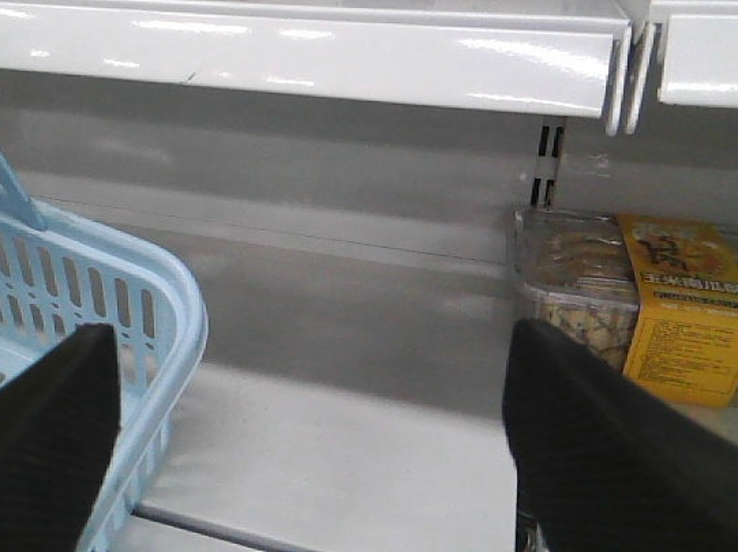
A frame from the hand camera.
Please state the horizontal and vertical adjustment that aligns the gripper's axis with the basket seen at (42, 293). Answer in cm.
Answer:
left: 16.8, then down: 13.2
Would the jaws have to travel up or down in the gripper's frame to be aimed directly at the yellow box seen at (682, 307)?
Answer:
down
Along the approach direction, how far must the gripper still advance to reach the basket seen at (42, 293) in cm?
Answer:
27.8
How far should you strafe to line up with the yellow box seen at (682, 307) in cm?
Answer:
right: 25.2
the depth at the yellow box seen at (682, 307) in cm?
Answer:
45.8
